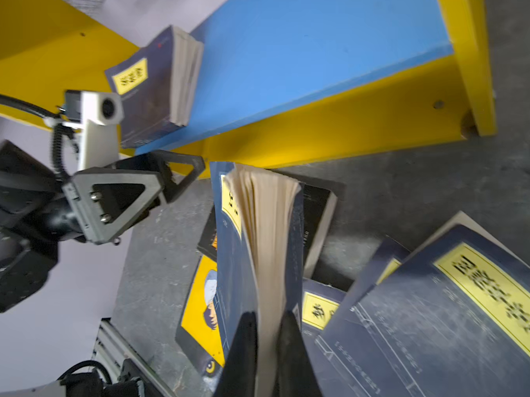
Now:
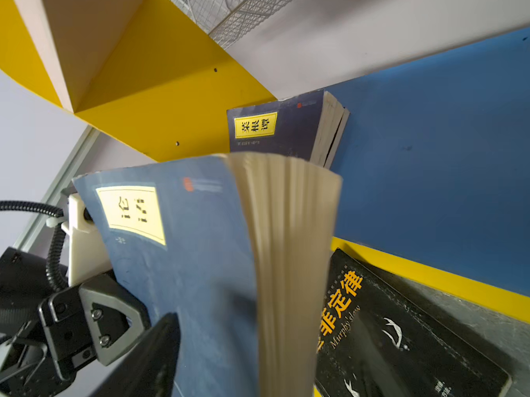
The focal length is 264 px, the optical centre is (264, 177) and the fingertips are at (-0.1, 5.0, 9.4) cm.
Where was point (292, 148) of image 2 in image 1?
[161, 83]
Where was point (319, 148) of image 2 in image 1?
[179, 75]
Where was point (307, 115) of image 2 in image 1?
[165, 50]
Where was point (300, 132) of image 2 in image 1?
[165, 68]
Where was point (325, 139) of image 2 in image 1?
[183, 68]
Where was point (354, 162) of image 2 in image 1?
[209, 80]
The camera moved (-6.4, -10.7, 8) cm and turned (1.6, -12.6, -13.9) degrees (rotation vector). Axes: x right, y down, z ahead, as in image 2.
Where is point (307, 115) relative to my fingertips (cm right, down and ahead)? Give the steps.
In image 1: (165, 50)
Lens distortion: small, but non-square pixels can throw off triangulation
Depth ≈ 31.5 cm
Right of the camera ≈ 5.2 cm
Down from the camera ≈ -7.0 cm
Offset = (right, down, depth) - fingertips = (5.2, -7.0, 31.5) - (-0.1, 5.0, 9.4) = (5.3, -12.0, 22.1) cm
Between the fingers? no
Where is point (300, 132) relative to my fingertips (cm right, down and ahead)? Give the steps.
In image 1: (165, 68)
Lens distortion: small, but non-square pixels can throw off triangulation
Depth ≈ 31.8 cm
Right of the camera ≈ 4.4 cm
Down from the camera ≈ -5.1 cm
Offset = (right, down, depth) - fingertips = (4.4, -5.1, 31.8) - (-0.1, 5.0, 9.4) = (4.5, -10.1, 22.4) cm
Between the fingers? no
